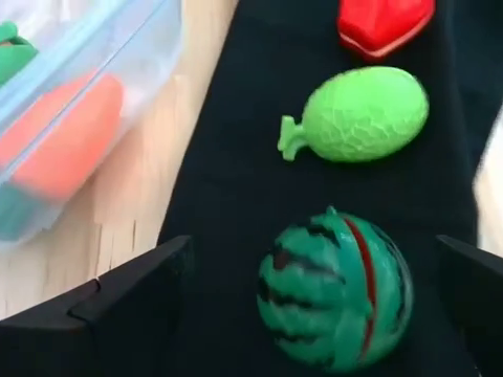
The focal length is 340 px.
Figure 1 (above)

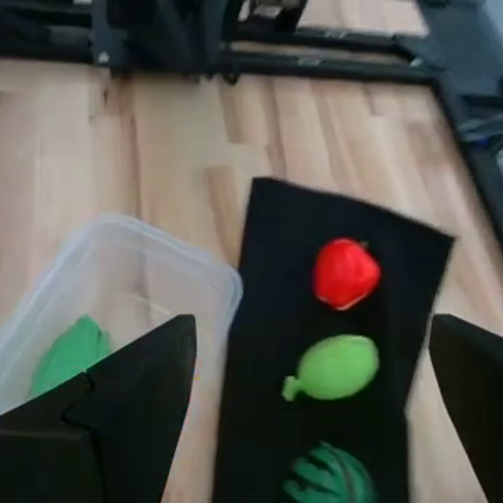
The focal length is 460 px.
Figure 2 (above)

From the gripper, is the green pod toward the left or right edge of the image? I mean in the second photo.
right
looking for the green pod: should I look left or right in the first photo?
right
